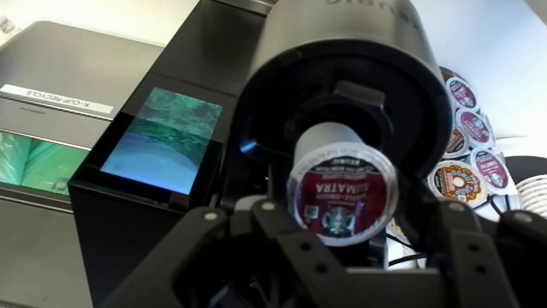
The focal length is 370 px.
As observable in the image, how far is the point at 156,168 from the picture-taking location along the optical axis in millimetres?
238

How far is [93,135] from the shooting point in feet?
1.233

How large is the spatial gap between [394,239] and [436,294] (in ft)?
0.840

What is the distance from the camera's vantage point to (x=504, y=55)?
469 mm

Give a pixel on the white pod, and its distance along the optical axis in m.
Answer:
(343, 195), 0.156 m

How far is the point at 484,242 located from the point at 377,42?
0.335 ft

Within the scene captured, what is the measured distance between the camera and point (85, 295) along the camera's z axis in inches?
15.60

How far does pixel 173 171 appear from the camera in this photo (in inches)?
9.41

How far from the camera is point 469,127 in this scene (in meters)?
0.407

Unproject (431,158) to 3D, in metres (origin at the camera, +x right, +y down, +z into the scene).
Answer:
(0.088, 0.002, 0.207)

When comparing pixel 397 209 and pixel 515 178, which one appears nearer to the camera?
pixel 397 209

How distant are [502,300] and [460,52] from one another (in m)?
0.468

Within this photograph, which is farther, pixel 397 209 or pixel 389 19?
pixel 389 19

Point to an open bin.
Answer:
(36, 124)

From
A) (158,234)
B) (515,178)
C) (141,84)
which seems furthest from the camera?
(515,178)

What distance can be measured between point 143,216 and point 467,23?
43.0 cm

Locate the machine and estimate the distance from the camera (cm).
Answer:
(343, 23), 17.9 cm

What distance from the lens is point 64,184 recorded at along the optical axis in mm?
458

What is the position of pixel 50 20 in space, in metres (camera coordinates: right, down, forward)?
(-0.312, -0.187, 0.512)

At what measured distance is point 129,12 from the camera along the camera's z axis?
491mm
